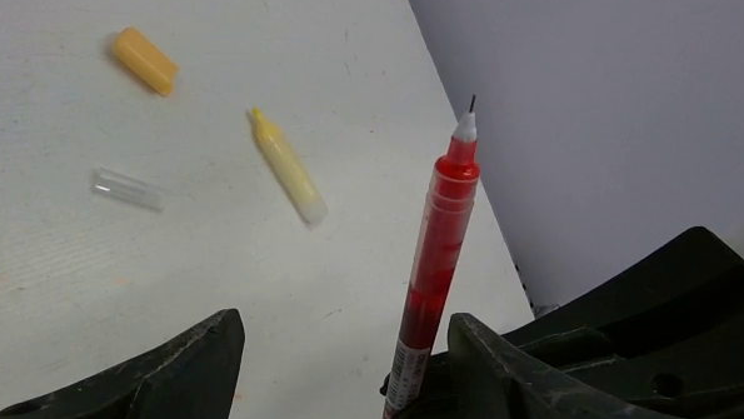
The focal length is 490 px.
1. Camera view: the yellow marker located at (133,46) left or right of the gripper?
Should be left.
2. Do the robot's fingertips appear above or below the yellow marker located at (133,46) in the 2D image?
The robot's fingertips appear below the yellow marker located at (133,46) in the 2D image.
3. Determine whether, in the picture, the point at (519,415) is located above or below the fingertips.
The point at (519,415) appears below the fingertips in the picture.
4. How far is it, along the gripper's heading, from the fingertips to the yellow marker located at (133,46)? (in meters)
0.228 meters from the fingertips.
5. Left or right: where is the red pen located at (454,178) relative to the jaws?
The answer is right.
